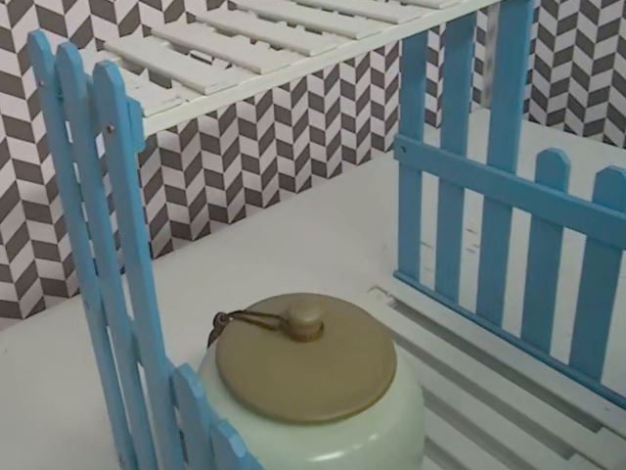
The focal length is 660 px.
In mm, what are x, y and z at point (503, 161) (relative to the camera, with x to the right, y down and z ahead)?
(127, -54, 518)

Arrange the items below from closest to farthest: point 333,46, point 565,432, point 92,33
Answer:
point 333,46 → point 565,432 → point 92,33

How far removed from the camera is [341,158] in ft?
2.83

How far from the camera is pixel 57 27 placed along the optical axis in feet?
1.76

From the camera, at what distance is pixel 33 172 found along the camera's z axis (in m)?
0.58

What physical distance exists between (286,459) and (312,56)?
0.19 m

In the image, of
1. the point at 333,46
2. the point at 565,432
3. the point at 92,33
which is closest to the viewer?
the point at 333,46

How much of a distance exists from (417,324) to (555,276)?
0.358ft

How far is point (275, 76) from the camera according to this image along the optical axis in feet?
1.09

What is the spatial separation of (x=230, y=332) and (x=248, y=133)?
381mm

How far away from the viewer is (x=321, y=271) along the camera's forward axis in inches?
25.77

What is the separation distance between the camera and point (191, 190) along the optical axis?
71.5cm

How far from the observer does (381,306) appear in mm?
600

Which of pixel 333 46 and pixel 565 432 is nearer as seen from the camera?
pixel 333 46

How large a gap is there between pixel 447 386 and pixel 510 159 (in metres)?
0.16

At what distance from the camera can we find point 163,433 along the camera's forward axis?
352mm

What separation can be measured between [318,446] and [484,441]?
0.572 feet

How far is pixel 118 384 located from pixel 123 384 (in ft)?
0.10

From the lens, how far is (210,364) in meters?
0.39

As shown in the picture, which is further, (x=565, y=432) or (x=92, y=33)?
(x=92, y=33)

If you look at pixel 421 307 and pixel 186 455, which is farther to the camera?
pixel 421 307

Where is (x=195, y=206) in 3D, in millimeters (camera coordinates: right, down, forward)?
(-131, -29, 727)

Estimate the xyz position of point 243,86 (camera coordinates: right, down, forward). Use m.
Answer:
(-0.034, -0.068, 0.321)
